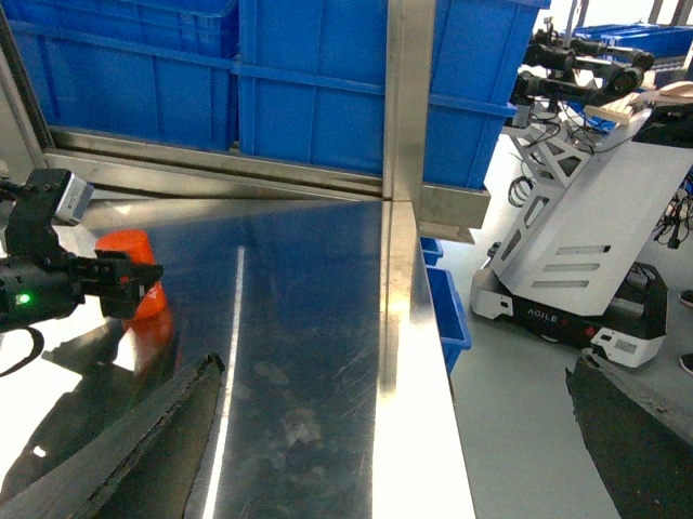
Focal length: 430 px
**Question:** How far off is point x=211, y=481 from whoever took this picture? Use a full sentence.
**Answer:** Measured from the camera, point x=211, y=481 is 29.5 centimetres away.

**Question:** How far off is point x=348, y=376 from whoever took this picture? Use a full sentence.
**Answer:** Measured from the camera, point x=348, y=376 is 38.3 centimetres away.

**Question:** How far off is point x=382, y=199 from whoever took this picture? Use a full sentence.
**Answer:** Measured from the camera, point x=382, y=199 is 74.8 centimetres away.

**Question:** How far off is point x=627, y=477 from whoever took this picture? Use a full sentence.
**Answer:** Measured from the camera, point x=627, y=477 is 8.2 centimetres away.

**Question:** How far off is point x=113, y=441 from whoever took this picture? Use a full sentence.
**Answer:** Measured from the camera, point x=113, y=441 is 7.4 centimetres away.

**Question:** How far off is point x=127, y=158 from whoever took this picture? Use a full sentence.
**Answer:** Measured from the camera, point x=127, y=158 is 76.1 centimetres away.

